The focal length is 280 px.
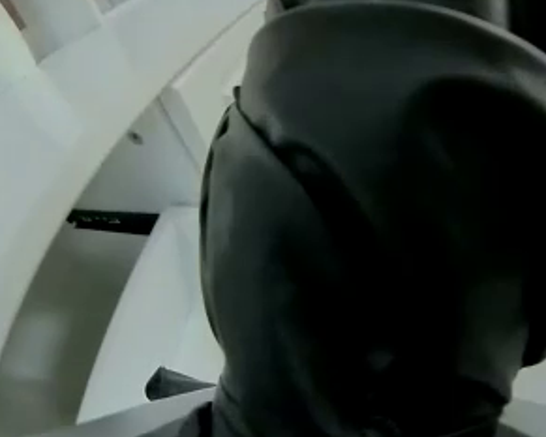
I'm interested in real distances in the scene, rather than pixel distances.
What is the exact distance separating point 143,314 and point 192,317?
5.3cm

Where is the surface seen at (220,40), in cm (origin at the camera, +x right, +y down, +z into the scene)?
(-4.8, -15.3, 22.8)

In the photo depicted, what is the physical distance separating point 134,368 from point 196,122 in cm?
20.0

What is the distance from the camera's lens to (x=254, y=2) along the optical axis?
0.892 ft

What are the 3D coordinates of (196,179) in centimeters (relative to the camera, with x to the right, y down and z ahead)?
(-6.4, -3.3, 23.7)

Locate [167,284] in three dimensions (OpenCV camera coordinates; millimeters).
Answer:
(-94, 57, 245)

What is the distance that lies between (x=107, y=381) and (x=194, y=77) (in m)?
0.236

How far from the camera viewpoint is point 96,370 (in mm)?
181

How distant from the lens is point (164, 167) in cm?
22.8

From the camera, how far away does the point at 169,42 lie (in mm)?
183

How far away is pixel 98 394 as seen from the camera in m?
0.176

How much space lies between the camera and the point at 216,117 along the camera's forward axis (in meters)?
0.232

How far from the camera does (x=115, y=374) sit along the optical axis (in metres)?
0.191

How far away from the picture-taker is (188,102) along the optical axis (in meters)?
0.198

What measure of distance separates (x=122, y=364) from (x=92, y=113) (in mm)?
180

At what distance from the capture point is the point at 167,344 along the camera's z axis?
0.788ft
